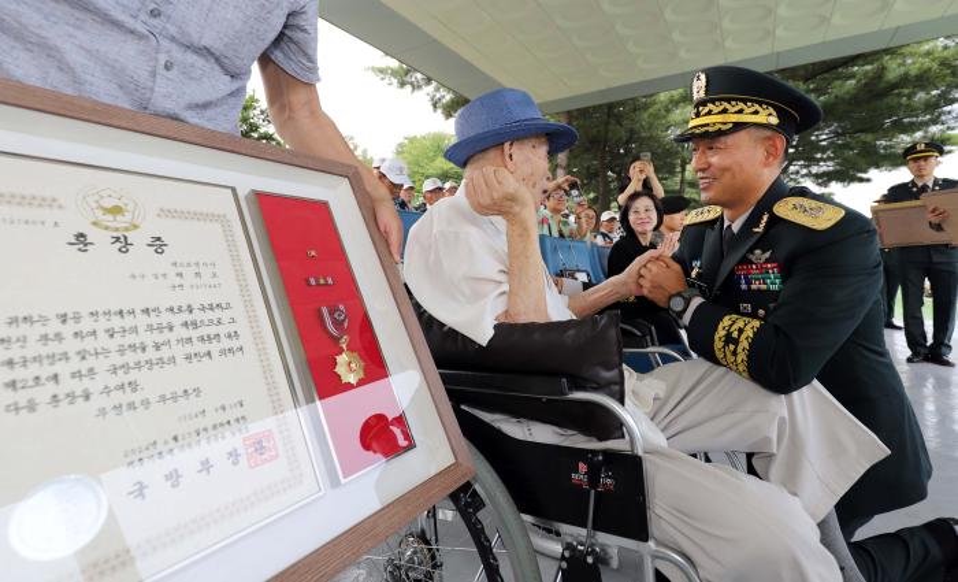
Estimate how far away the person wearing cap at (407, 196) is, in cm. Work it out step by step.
Opposite edges: (409, 182), (407, 209)
Real size ≈ 33.2 cm
Size in pixels = √((409 − 407)² + (209 − 182)²) = 27 px
Focal length ≈ 490 px
Depth = focal length × real size / size in pixels = 490 × 33.2 / 27 = 602.5 cm
